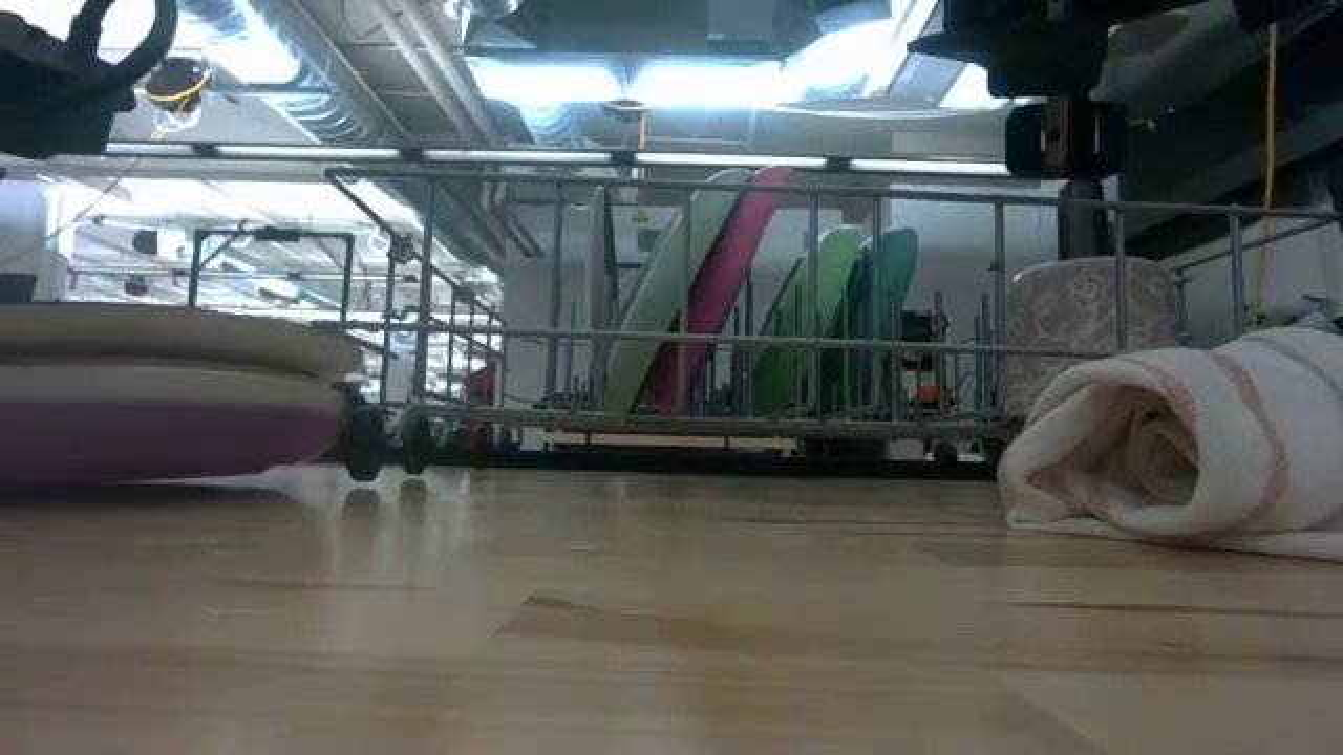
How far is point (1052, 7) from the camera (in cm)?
30.5
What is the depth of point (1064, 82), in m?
0.295
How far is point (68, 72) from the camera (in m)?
0.218
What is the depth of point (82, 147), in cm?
24.1
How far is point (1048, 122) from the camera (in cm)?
32.5
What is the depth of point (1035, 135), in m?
0.346
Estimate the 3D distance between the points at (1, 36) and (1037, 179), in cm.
40.7
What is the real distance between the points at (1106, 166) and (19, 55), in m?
0.402
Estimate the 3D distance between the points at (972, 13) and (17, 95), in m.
0.401
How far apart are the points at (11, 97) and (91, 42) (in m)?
0.052
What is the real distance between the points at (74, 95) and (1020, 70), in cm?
37.0
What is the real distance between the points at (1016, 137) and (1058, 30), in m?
0.075
